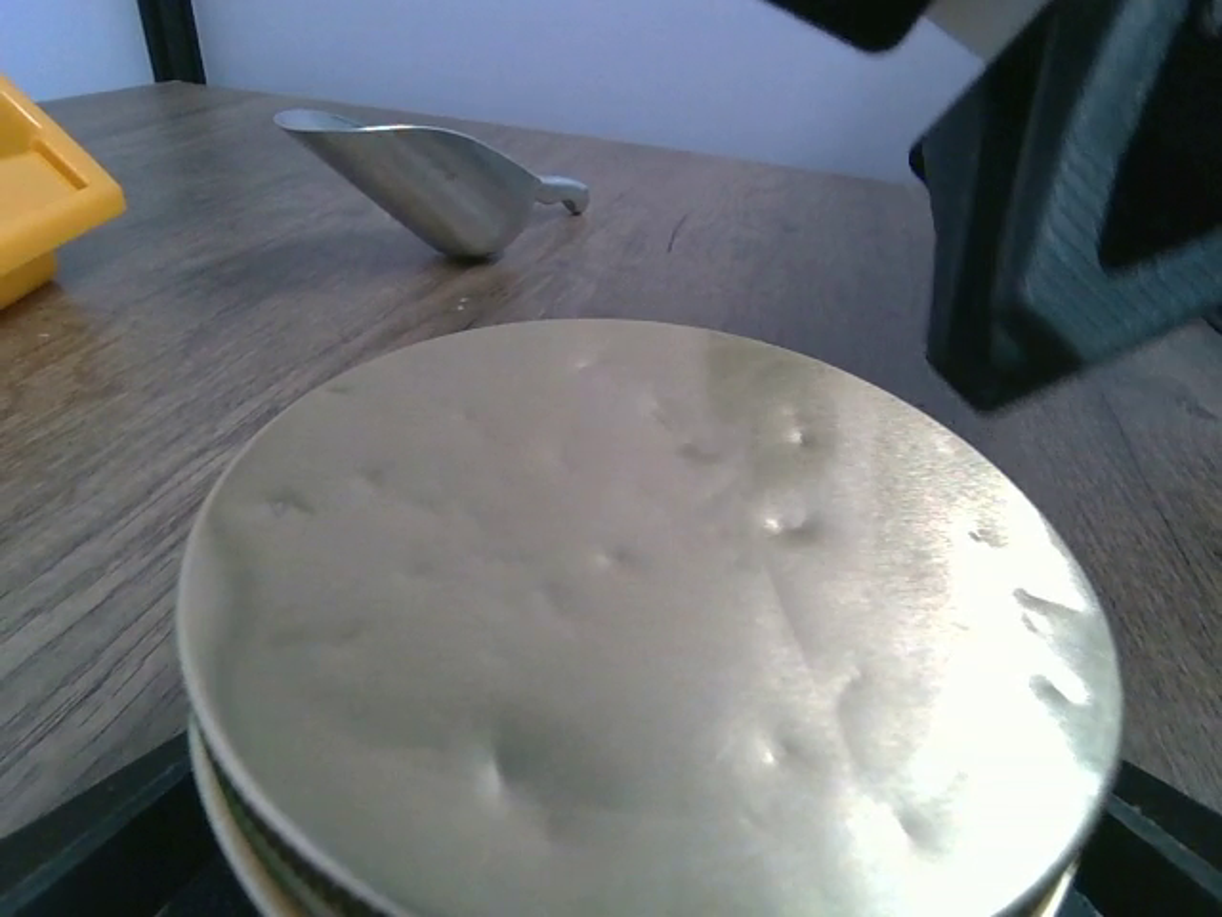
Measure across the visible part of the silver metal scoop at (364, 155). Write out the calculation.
Real span ≈ 10.1 cm
Opposite edges: (276, 119), (526, 223)
Span in pixels = √((526 − 276)² + (223 − 119)²) = 271 px
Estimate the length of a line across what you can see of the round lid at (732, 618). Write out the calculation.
Real span ≈ 7.9 cm
Opposite edges: (180, 618), (1104, 618)
Span in pixels = 1104 − 180 = 924 px
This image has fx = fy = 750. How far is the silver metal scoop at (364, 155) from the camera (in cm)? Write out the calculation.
Depth = focal length × real span ÷ span in pixels = 750 × 10.1 ÷ 271 = 28.0 cm
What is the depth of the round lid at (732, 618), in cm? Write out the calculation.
Depth = focal length × real span ÷ span in pixels = 750 × 7.9 ÷ 924 = 6.4 cm
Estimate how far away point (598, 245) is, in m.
0.353
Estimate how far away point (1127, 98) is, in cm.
10.5
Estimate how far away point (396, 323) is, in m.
0.264
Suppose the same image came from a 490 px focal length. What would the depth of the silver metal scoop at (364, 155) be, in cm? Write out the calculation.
Depth = focal length × real span ÷ span in pixels = 490 × 10.1 ÷ 271 = 18.3 cm
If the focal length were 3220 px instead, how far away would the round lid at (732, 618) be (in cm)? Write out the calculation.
Depth = focal length × real span ÷ span in pixels = 3220 × 7.9 ÷ 924 = 27.5 cm
